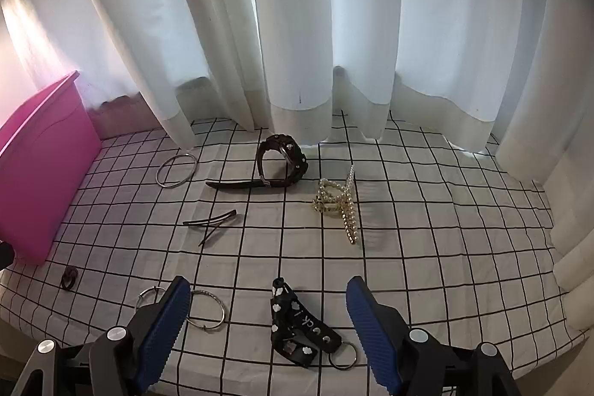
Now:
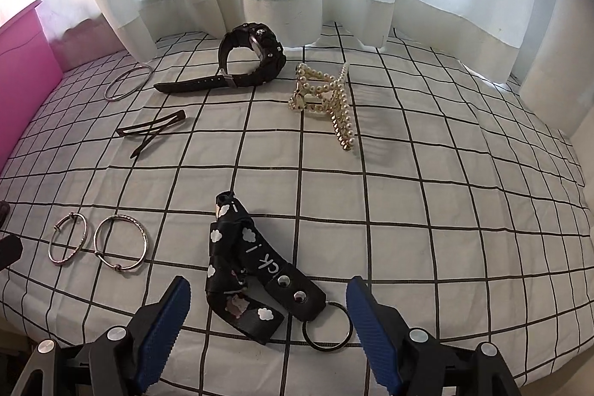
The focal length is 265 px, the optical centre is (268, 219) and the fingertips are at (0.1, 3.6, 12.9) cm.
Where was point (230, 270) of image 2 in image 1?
[286, 327]
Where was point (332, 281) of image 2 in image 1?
[345, 329]
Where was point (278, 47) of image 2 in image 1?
[303, 159]
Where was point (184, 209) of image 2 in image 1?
[248, 287]
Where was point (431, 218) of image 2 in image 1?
[408, 284]
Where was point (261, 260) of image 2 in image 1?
[303, 320]
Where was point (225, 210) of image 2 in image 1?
[280, 291]
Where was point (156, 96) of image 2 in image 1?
[207, 190]
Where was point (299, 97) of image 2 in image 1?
[320, 204]
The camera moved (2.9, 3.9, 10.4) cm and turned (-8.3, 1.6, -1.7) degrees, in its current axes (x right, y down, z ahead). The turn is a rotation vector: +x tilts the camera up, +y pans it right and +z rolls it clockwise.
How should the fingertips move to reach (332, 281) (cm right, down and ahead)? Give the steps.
Match in image 1: (345, 329)
Lens distortion: too large to triangulate
Depth by eye: about 15.1 cm
Right of the camera: about 3.8 cm
Down from the camera: about 3.7 cm
Offset = (right, down, depth) - fingertips = (3.8, 3.7, 15.1) - (0.1, 3.6, 12.9) = (3.7, 0.1, 2.2) cm
Would closing now pinch that exact spot? no
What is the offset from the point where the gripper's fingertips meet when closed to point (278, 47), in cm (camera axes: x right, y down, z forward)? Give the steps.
Match in image 1: (303, 159)
Lens distortion: too large to triangulate
Depth by eye: about 20.8 cm
Right of the camera: about 0.9 cm
Down from the camera: about -15.9 cm
Offset = (right, down, depth) - fingertips = (0.9, -15.9, 20.8) - (0.1, 3.6, 12.9) = (0.8, -19.5, 7.9) cm
Would closing now pinch that exact spot? no
